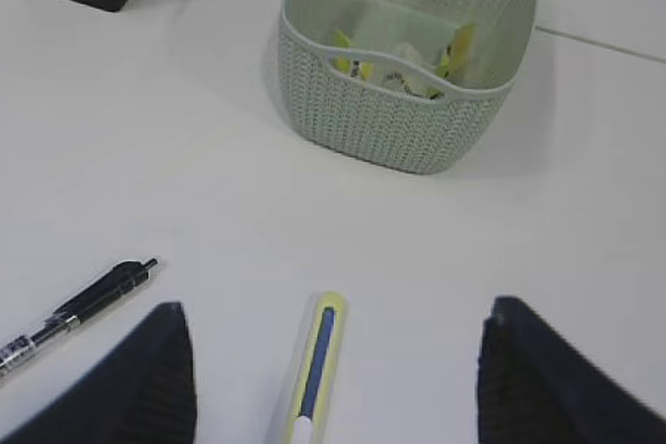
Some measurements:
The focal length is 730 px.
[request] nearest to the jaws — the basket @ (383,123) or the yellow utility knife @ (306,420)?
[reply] the yellow utility knife
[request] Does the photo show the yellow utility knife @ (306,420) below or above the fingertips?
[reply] below
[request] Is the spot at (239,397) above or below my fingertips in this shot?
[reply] below
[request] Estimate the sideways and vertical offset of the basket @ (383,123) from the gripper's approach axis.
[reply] right 3.6 cm and down 8.5 cm
